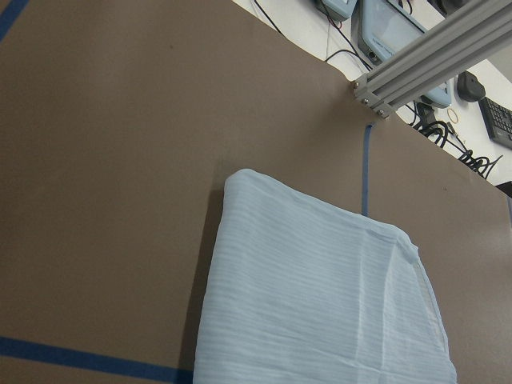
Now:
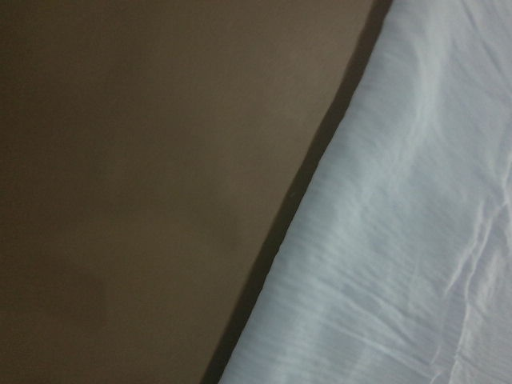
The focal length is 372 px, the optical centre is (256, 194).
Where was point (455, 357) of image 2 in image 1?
out of view
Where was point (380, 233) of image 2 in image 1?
out of view
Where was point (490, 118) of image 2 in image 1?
out of view
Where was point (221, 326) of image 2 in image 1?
out of view
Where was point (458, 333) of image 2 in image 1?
out of view
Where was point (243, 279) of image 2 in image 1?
out of view
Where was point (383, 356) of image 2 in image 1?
out of view
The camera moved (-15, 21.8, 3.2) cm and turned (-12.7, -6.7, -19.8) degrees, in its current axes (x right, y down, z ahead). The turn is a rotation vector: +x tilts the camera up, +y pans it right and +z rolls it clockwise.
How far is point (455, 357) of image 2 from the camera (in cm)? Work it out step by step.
Match in image 1: out of view, so can't triangulate
Depth ~ 32.9 cm
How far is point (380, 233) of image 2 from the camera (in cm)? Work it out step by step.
Match in image 1: out of view, so can't triangulate
Depth ~ 27.0 cm
